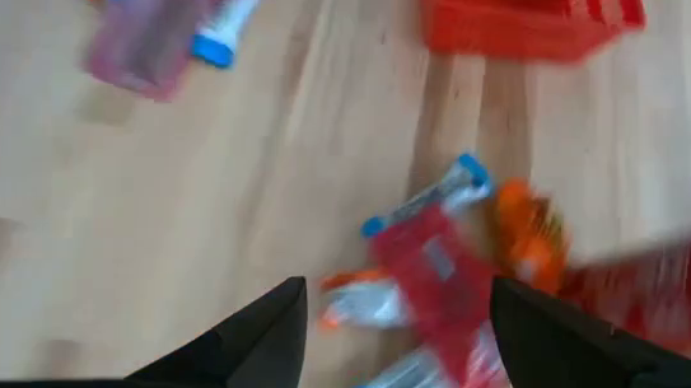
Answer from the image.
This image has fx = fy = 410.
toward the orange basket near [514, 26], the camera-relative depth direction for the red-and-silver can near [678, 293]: farther
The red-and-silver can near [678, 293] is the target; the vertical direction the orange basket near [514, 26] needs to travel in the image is down.
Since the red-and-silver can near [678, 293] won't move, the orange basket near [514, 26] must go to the right in the image to meet it.
